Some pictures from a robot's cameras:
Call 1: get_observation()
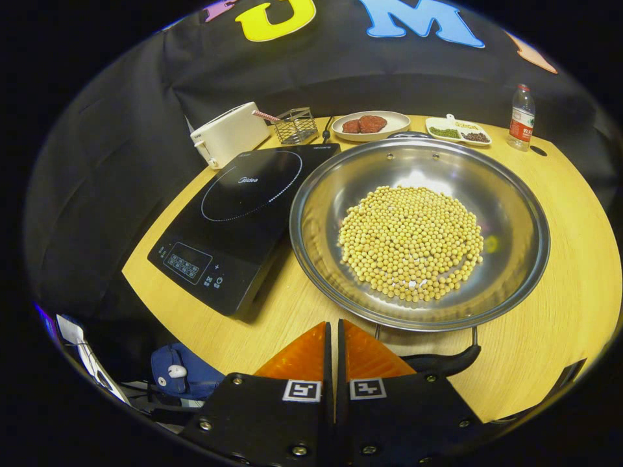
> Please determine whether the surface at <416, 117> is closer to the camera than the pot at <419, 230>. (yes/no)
No
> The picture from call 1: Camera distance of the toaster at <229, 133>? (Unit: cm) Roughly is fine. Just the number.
47
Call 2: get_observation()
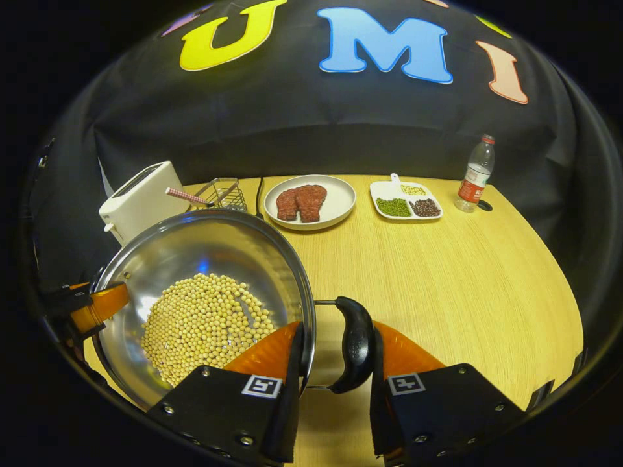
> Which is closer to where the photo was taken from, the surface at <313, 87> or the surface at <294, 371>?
surface at <294, 371>
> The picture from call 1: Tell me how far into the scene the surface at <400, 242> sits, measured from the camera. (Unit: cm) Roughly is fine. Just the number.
22
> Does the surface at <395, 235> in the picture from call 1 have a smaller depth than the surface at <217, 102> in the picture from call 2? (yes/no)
Yes
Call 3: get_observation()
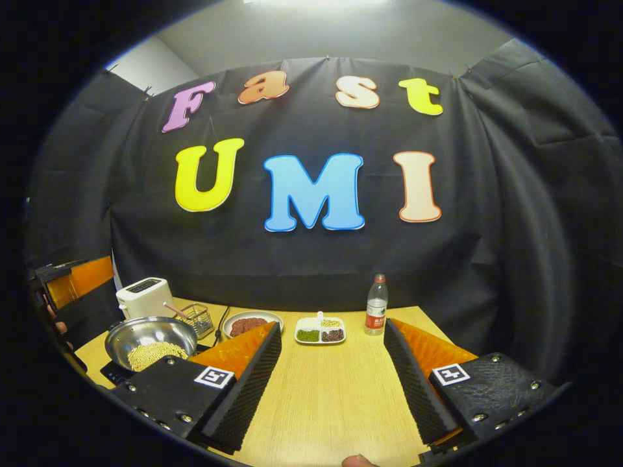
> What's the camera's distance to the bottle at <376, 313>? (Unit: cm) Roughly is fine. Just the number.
55
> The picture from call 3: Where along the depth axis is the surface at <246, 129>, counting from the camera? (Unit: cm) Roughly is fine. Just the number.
71
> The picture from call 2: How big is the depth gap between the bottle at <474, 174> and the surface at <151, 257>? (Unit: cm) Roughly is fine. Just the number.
13
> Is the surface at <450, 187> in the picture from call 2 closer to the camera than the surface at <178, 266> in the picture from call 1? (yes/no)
No
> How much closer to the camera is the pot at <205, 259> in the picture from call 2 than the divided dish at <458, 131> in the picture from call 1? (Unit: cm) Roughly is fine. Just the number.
13
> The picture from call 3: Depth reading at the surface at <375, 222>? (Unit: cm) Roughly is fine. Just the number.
70
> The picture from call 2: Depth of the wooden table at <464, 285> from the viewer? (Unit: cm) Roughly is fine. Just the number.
27
